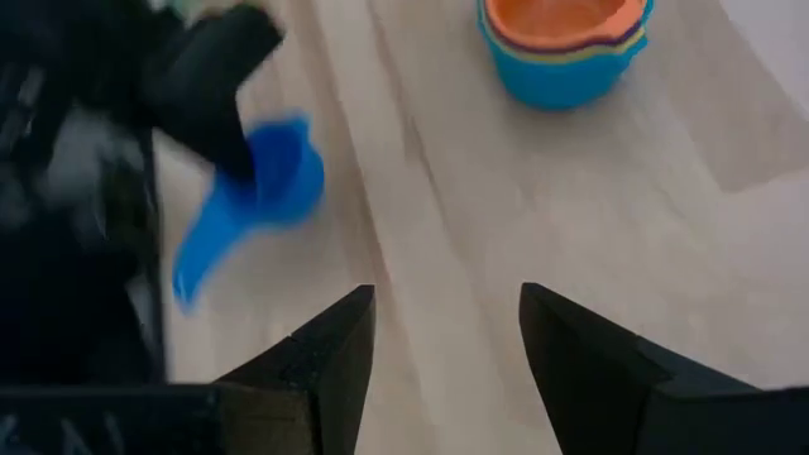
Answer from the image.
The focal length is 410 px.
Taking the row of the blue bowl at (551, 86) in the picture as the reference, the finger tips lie below it.
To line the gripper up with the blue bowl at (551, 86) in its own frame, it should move 0.067m right and 0.051m up.
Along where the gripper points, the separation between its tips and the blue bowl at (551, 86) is 0.135m.
